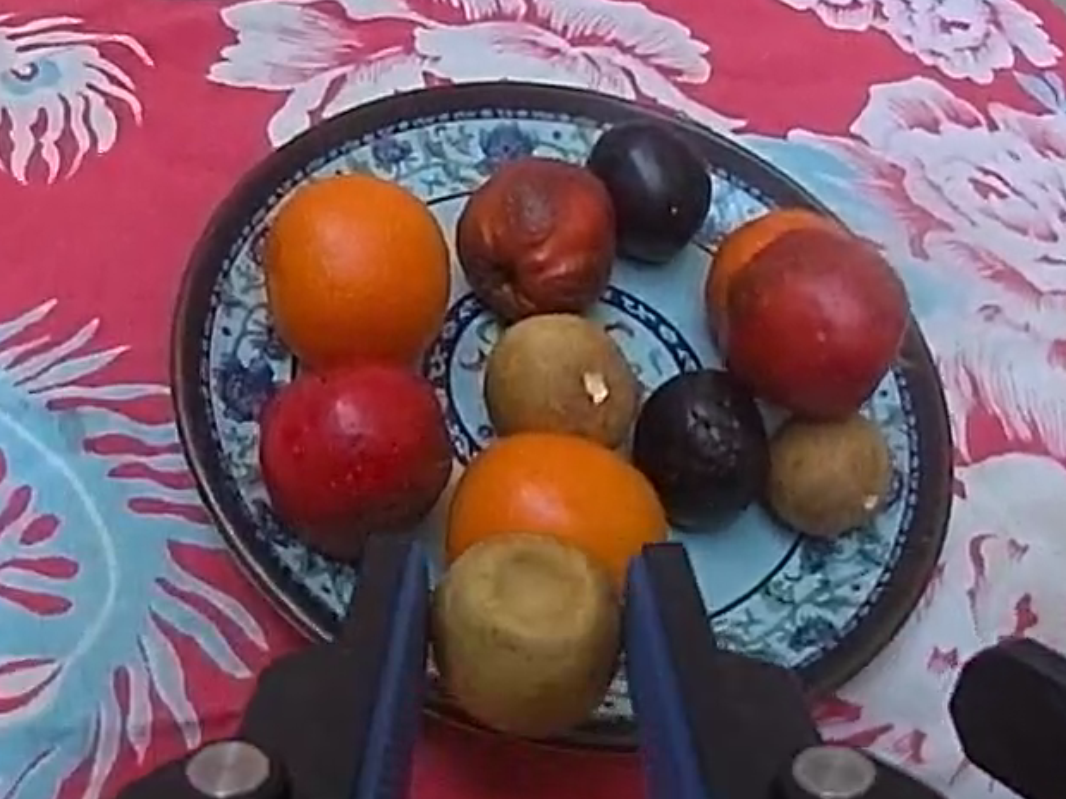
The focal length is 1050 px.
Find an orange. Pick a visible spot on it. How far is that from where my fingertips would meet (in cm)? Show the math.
Where the fingertips would meet: at (508, 573), depth ~ 13.1 cm
Orange: at (353, 253), depth ~ 17.3 cm
Ahead = object depth - fingertip depth = 17.3 - 13.1 = 4.2 cm
Right of the fingertips ~ -2.6 cm
Down from the fingertips ~ -4.2 cm
Straight-line distance = sqrt(ahead**2 + right**2 + down**2) = sqrt(4.2**2 + (-2.6)**2 + (-4.2)**2) = 6.5 cm
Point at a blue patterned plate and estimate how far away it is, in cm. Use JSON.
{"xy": [812, 602], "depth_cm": 17.7}
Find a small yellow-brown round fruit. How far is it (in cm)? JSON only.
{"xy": [525, 610], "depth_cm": 11.8}
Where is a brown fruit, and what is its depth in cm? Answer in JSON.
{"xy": [535, 237], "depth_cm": 18.9}
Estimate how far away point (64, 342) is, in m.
0.187
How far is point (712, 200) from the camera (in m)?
0.222
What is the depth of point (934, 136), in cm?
29.2
